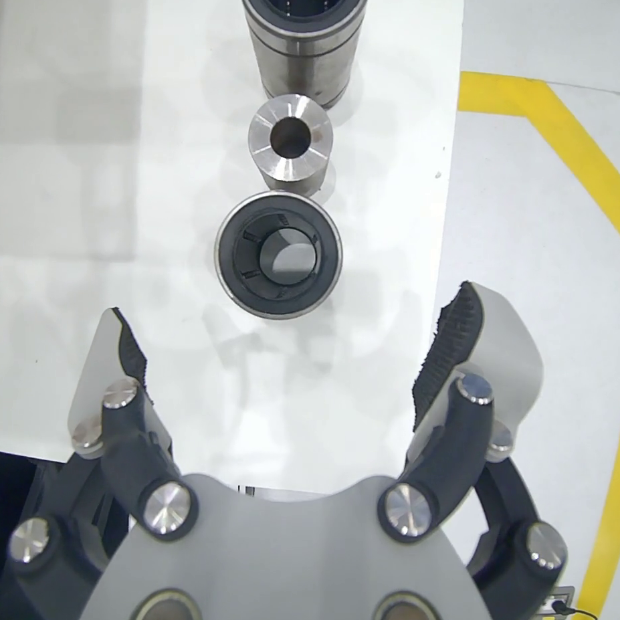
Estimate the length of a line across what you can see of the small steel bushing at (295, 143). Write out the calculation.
Physical span ≈ 3.7 cm
Endpoints: (249, 134), (330, 151)
Apparent span = √((330 − 249)² + (151 − 134)²) = 83 px
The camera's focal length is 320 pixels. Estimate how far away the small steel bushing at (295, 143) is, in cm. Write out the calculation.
Distance = focal length × physical span ÷ apparent span = 320 × 3.7 ÷ 83 = 14.3 cm
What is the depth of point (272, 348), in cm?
20.0
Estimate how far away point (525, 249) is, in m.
0.757
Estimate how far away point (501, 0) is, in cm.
71.8
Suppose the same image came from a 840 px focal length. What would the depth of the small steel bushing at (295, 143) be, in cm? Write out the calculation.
Distance = focal length × physical span ÷ apparent span = 840 × 3.7 ÷ 83 = 37.4 cm
